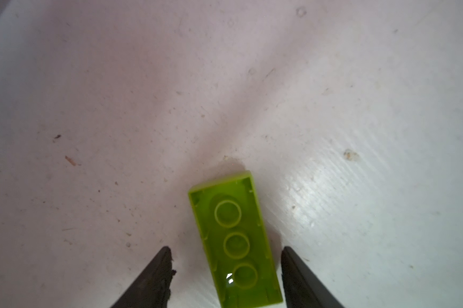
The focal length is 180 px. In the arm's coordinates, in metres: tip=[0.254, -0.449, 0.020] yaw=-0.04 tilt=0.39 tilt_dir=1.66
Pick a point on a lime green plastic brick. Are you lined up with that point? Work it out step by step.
Lime green plastic brick: pixel (223, 200)
Where the gripper would land: (224, 260)
Error right in the picture: about 0.000 m
Error up in the picture: about 0.032 m
Picture right, in the arm's axes = (cos(yaw), sin(yaw)) = (cos(-0.04), sin(-0.04)) = (0.999, -0.040)
Picture up, in the arm's axes = (-sin(yaw), cos(yaw)) = (0.040, 0.999)
Move = error right * picture right + error up * picture up = 0.000 * (0.999, -0.040) + 0.032 * (0.040, 0.999) = (0.001, 0.032) m
Goal = tip + move = (0.254, -0.449) + (0.001, 0.032) = (0.255, -0.417) m
Length of the move = sqrt(0.001^2 + 0.032^2) = 0.032 m
Lined up (within 0.02 m)? 0.032 >= 0.02, so no
